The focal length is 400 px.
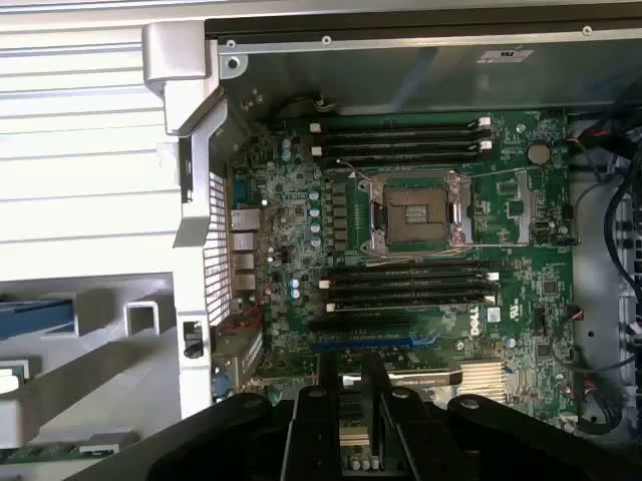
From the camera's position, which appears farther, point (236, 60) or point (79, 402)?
point (79, 402)

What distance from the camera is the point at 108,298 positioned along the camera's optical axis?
376mm

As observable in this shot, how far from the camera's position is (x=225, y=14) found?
370mm

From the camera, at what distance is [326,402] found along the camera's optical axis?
0.104 m

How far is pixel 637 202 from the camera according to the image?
33.0cm

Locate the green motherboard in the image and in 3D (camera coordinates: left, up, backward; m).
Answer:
(291, 229), at (0.026, 0.014, -0.359)

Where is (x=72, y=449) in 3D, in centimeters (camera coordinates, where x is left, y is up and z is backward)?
(23.0, -19.0, -36.2)

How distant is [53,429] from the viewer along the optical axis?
14.71 inches

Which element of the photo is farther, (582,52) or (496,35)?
(582,52)

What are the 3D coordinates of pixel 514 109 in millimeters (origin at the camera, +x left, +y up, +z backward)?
(-180, 126, -365)

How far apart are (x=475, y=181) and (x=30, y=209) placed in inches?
16.59

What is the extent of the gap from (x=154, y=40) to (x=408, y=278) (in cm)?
26.0

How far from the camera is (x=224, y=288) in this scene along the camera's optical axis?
29.1 centimetres

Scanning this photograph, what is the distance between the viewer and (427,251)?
14.02 inches

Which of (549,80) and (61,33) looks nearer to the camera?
(549,80)

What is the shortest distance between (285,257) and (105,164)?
195mm

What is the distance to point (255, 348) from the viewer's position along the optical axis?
1.025ft

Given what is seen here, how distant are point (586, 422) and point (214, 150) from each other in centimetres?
40.5
